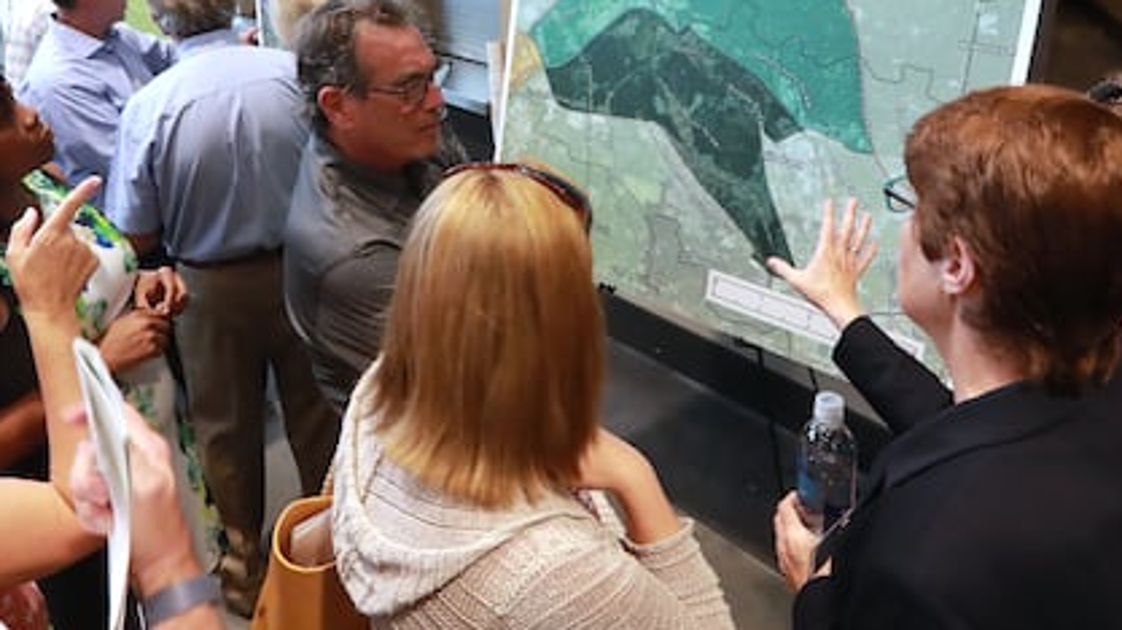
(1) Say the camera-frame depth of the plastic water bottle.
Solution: ~140.2 cm
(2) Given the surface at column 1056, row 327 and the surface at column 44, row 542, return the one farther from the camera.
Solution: The surface at column 44, row 542
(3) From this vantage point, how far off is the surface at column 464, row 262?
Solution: ~76.2 cm
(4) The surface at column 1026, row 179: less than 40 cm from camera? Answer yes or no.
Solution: No
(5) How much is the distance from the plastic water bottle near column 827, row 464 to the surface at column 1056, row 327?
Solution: ~76.6 cm
